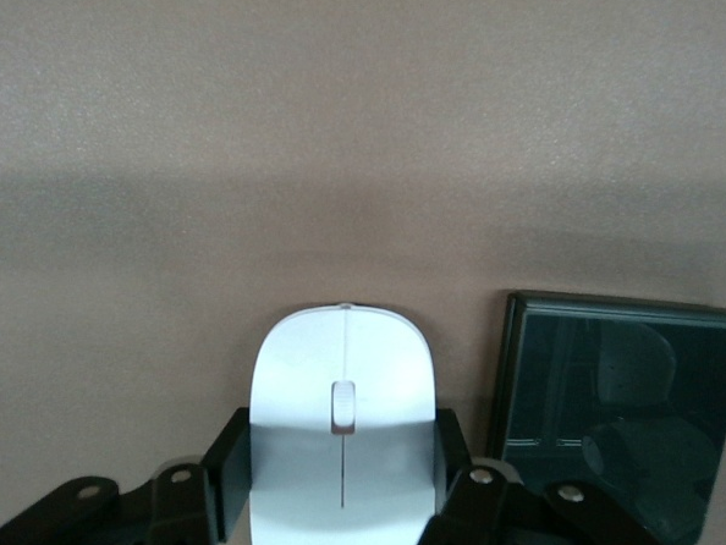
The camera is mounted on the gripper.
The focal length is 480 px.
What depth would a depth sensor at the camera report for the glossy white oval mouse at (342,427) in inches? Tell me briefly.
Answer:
From the lens, the glossy white oval mouse at (342,427) is about 5.7in away.
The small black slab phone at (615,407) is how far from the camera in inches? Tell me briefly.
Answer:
Along the camera's viewing axis, the small black slab phone at (615,407) is 5.7in out.
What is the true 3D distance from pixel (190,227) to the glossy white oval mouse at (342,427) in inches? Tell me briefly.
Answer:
The straight-line distance between pixel (190,227) and the glossy white oval mouse at (342,427) is 3.0in.
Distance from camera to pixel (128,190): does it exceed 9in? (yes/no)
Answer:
no
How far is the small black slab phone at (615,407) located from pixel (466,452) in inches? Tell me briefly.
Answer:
distance from the small black slab phone at (615,407) to pixel (466,452) is roughly 2.1in
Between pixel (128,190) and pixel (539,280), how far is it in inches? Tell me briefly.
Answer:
The 3D distance between pixel (539,280) and pixel (128,190) comes to 5.1in.
